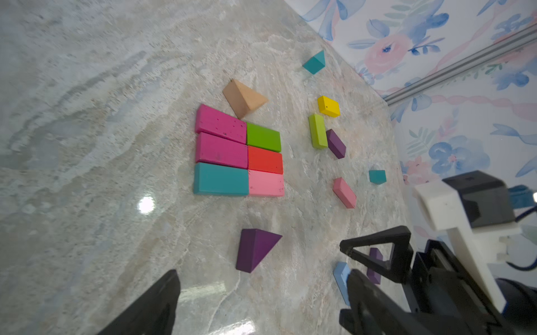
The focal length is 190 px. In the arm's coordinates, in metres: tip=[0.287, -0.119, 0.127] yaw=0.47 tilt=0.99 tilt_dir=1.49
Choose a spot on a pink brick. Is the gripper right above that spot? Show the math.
Pink brick: pixel (215, 122)
Spot straight below the gripper: (189, 258)
Offset right in the picture ≈ 0.006 m
Offset up in the picture ≈ 0.134 m
Picture right, in the arm's axes = (cos(yaw), sin(yaw)) = (cos(0.47), sin(0.47)) = (0.892, 0.453)
Picture up, in the arm's axes = (-sin(yaw), cos(yaw)) = (-0.453, 0.892)
Move = offset right · picture right + offset up · picture up = 0.006 · (0.892, 0.453) + 0.134 · (-0.453, 0.892) = (-0.055, 0.122) m
Goal = tip + move = (0.287, -0.119) + (-0.055, 0.122) = (0.232, 0.003) m
Distance to move = √((-0.055)² + 0.122²) = 0.134 m
Lined up (within 0.02 m)? 0.134 ≥ 0.02, so no
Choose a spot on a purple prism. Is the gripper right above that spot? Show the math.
Purple prism: pixel (258, 241)
Spot straight below the gripper: (189, 258)
Offset right in the picture ≈ 0.061 m
Offset up in the picture ≈ 0.014 m
Picture right, in the arm's axes = (cos(yaw), sin(yaw)) = (cos(0.47), sin(0.47)) = (0.892, 0.453)
Picture up, in the arm's axes = (-sin(yaw), cos(yaw)) = (-0.453, 0.892)
Move = offset right · picture right + offset up · picture up = 0.061 · (0.892, 0.453) + 0.014 · (-0.453, 0.892) = (0.048, 0.040) m
Goal = tip + move = (0.287, -0.119) + (0.048, 0.040) = (0.335, -0.079) m
Distance to move = √(0.048² + 0.040²) = 0.062 m
Lined up (within 0.02 m)? 0.062 ≥ 0.02, so no
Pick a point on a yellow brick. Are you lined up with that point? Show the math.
Yellow brick: pixel (329, 106)
Spot straight below the gripper: (189, 258)
Offset right in the picture ≈ 0.251 m
Offset up in the picture ≈ 0.264 m
Picture right, in the arm's axes = (cos(yaw), sin(yaw)) = (cos(0.47), sin(0.47)) = (0.892, 0.453)
Picture up, in the arm's axes = (-sin(yaw), cos(yaw)) = (-0.453, 0.892)
Move = offset right · picture right + offset up · picture up = 0.251 · (0.892, 0.453) + 0.264 · (-0.453, 0.892) = (0.104, 0.349) m
Goal = tip + move = (0.287, -0.119) + (0.104, 0.349) = (0.391, 0.230) m
Distance to move = √(0.104² + 0.349²) = 0.364 m
Lined up (within 0.02 m)? 0.364 ≥ 0.02, so no
